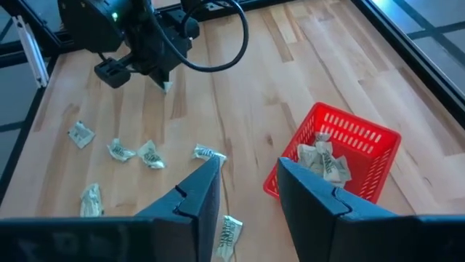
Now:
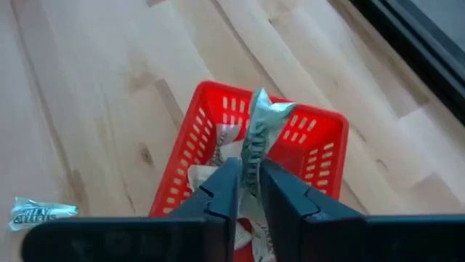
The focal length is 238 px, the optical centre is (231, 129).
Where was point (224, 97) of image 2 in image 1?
[327, 113]
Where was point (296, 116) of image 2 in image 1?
[368, 130]
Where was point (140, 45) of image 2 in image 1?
[275, 82]
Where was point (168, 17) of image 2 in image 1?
[294, 70]
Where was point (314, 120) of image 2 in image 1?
[380, 135]
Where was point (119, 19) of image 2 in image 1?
[264, 66]
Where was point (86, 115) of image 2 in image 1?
[239, 112]
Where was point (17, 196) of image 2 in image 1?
[197, 143]
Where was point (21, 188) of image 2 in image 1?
[199, 140]
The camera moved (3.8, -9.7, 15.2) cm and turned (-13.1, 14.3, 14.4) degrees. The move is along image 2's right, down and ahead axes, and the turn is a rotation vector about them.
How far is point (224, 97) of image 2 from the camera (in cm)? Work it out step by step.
Match in image 1: (327, 113)
Lens distortion: small
With the camera's turn undone = (327, 113) rotated by (13.1, -14.3, -14.4) degrees = (253, 43)
Disparity in y = 43 - 97 = -54 px
Pixels from centre = 43 - 129 = -86 px
Depth = (focal length * move down - pixels from centre * move ahead) / disparity = (238 * (-9.7) - (-86) * 15.2) / (-54) = (-2308.6 - (-1307.2)) / (-54) = -1001.4 / (-54) = 18.5 cm
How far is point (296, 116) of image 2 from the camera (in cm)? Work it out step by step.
Match in image 1: (368, 130)
Lens distortion: small
With the camera's turn undone = (368, 130) rotated by (13.1, -14.3, -14.4) degrees = (291, 52)
Disparity in y = 52 - 116 = -64 px
Pixels from centre = 52 - 129 = -77 px
Depth = (focal length * move down - pixels from centre * move ahead) / disparity = (238 * (-9.7) - (-77) * 15.2) / (-64) = (-2308.6 - (-1170.4)) / (-64) = -1138.2 / (-64) = 17.8 cm
